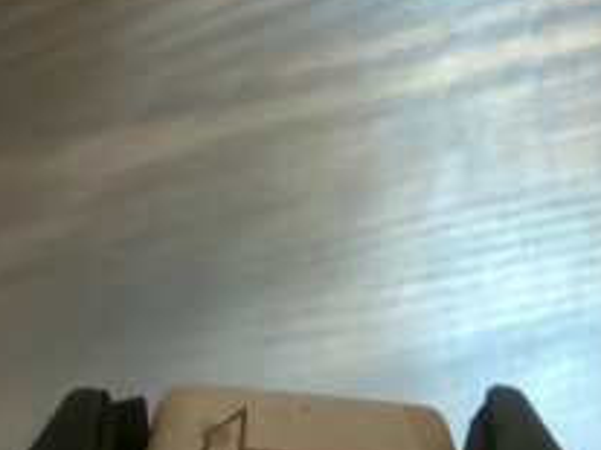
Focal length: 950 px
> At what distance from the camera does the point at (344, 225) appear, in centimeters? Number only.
19.9
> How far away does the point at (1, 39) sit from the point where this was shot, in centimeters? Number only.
17.6
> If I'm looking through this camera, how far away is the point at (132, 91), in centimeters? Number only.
18.2
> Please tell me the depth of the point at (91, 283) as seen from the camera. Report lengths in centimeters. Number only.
20.0
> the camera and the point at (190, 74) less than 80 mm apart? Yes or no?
No.
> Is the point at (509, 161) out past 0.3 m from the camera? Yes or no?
No.
